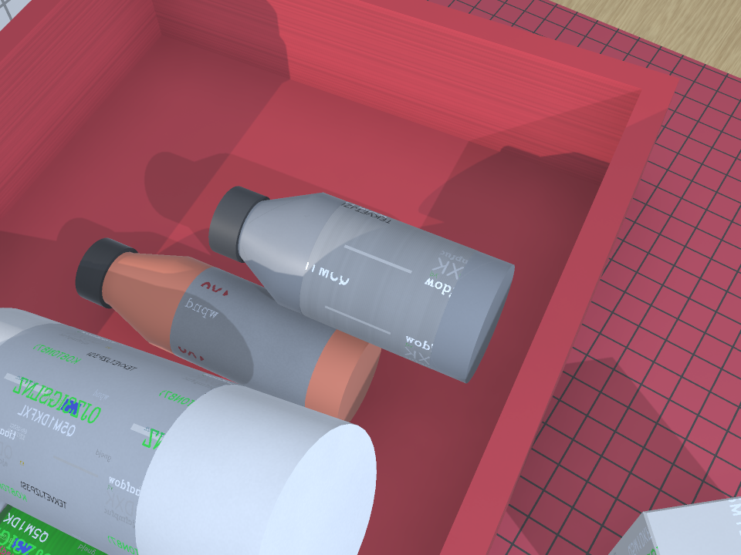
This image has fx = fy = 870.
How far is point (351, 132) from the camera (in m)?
0.472
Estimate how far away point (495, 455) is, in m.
0.298
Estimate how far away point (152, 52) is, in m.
0.508
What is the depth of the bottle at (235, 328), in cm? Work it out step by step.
Physical size ≈ 14.0 cm
Edges: (82, 259), (368, 388)
Size in pixels = √((368 − 82)² + (388 − 259)²) = 314 px
Depth = focal length × physical size / size in pixels = 870 × 14.0 / 314 = 38.8 cm
